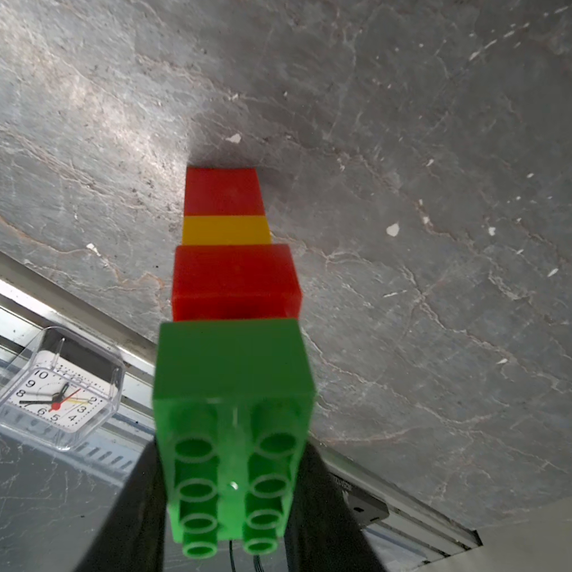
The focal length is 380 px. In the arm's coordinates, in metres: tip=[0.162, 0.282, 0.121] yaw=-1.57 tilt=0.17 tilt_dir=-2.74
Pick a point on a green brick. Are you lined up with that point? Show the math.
Green brick: pixel (233, 390)
Where the gripper would land: (222, 213)
Gap right in the image ≈ -0.001 m
Gap up in the image ≈ 0.034 m, ignoring height (the point only appears below the landing spot because of the viewpoint)
Image right, in the arm's axes = (cos(yaw), sin(yaw)) = (cos(-1.57), sin(-1.57)) = (0.001, -1.000)
Image up, in the arm's axes = (-sin(yaw), cos(yaw)) = (1.000, 0.001)
Move = gap right · image right + gap up · image up = -0.001 · (0.001, -1.000) + 0.034 · (1.000, 0.001) = (0.034, 0.001) m
New position = tip + move = (0.162, 0.282) + (0.034, 0.001) = (0.196, 0.283) m
Length of the move = √(0.034² + 0.001²) = 0.034 m
Lined up (within 0.02 m)? 0.034 ≥ 0.02, so no
